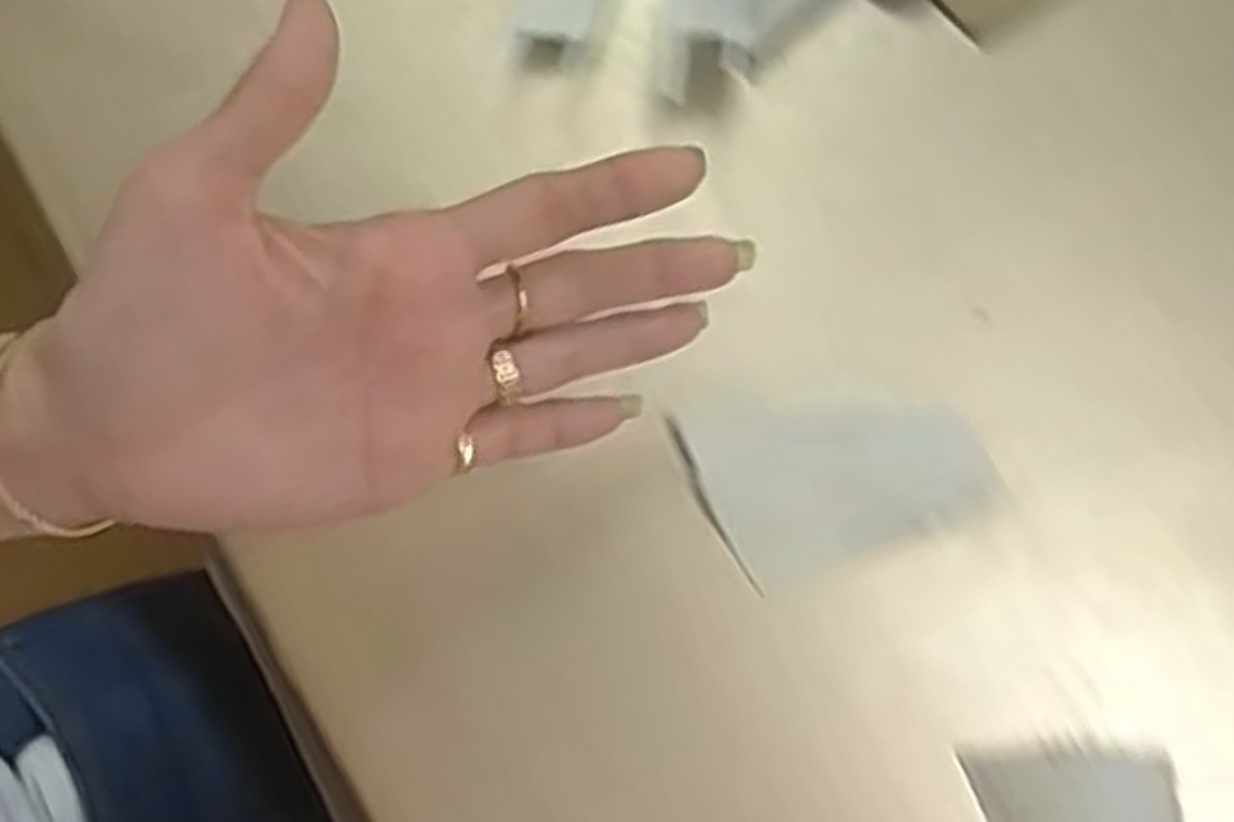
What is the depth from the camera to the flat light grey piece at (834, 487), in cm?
38.2
